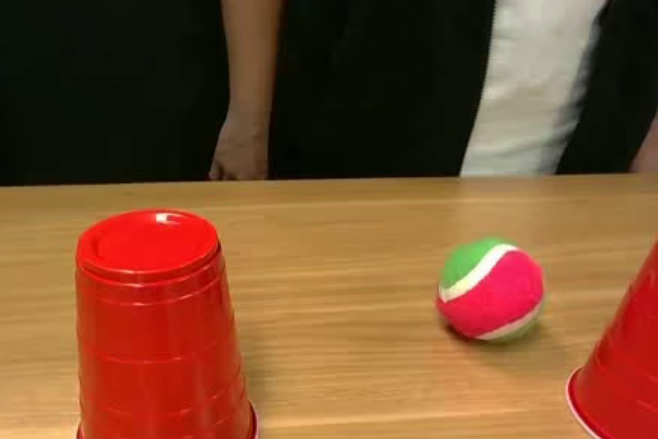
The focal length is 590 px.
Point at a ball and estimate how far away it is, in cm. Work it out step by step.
Location: (490, 284)
Edges: (441, 280), (543, 300)
Span in the image = √((543 - 441)² + (300 - 280)²) = 104 px
Actual span ≈ 6.0 cm
Distance = focal length × actual span / span in the image = 590 × 6.0 / 104 = 34.0 cm
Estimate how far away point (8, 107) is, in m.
0.599
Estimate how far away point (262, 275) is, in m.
0.453
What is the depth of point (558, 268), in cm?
46.6
